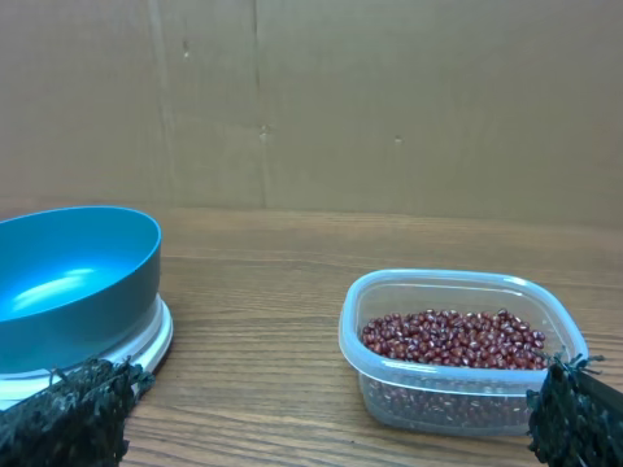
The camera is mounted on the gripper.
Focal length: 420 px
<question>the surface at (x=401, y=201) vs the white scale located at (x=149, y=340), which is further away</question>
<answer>surface at (x=401, y=201)</answer>
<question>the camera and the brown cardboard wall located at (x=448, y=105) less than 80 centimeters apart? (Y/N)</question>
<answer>Y</answer>
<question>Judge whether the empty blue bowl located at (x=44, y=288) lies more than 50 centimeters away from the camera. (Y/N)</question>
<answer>N</answer>
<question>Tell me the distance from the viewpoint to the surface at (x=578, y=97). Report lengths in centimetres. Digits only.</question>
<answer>51.1</answer>
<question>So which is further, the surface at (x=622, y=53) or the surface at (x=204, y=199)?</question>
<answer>surface at (x=204, y=199)</answer>
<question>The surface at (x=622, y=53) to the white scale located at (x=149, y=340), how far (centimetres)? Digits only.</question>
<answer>60.5</answer>
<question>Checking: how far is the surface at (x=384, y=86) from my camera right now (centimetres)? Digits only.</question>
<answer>54.9</answer>
